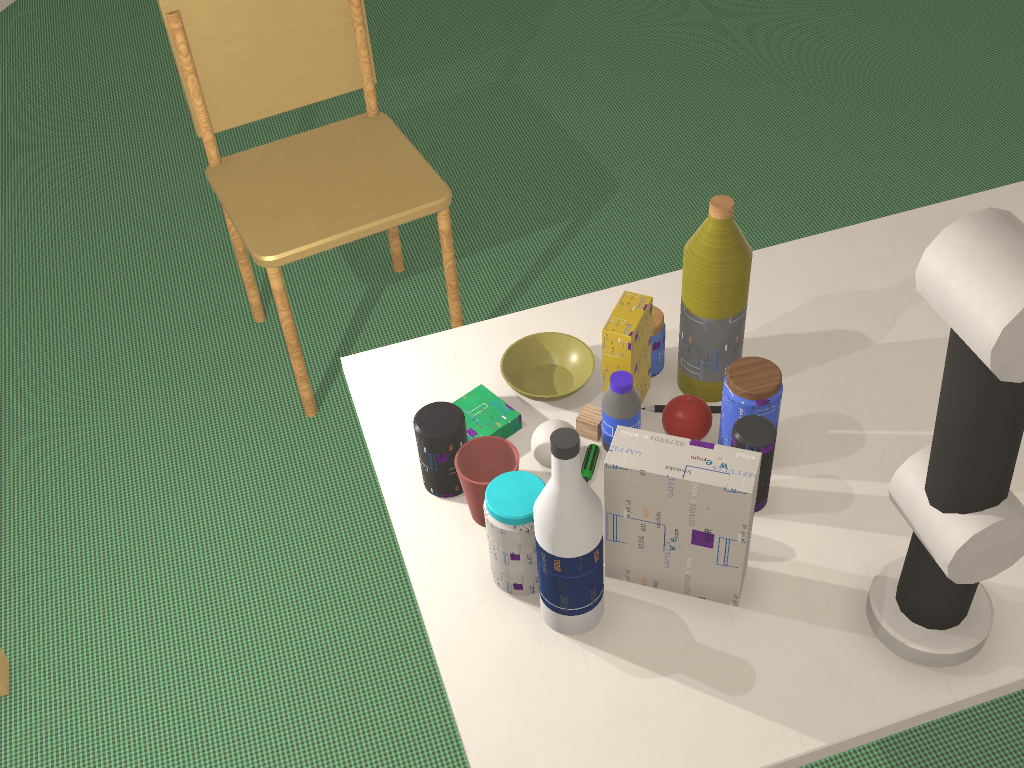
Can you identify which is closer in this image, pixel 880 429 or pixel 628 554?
pixel 628 554

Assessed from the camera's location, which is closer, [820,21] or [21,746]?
[21,746]

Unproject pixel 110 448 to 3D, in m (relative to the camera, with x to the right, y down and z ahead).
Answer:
(-0.904, 0.145, 2.589)

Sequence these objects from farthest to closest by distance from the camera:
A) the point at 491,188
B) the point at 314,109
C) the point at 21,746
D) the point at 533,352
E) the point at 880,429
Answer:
the point at 314,109
the point at 491,188
the point at 21,746
the point at 533,352
the point at 880,429

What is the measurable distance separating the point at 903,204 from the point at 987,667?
199.5cm

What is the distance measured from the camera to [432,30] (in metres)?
3.915

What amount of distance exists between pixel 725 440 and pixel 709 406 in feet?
0.336

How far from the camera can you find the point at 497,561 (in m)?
1.366

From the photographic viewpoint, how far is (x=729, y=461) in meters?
1.258

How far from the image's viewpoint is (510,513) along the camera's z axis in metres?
1.302

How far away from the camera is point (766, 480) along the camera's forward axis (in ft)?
4.698

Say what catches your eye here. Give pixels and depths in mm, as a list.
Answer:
- box (629, 341): 1479 mm

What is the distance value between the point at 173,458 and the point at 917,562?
1770mm

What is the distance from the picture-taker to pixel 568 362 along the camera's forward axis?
1679 mm

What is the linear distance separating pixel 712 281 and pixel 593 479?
303mm

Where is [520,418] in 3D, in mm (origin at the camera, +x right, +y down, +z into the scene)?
(12, 48, 1588)

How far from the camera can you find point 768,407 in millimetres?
1439

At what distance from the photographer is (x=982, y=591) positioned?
1.325 meters
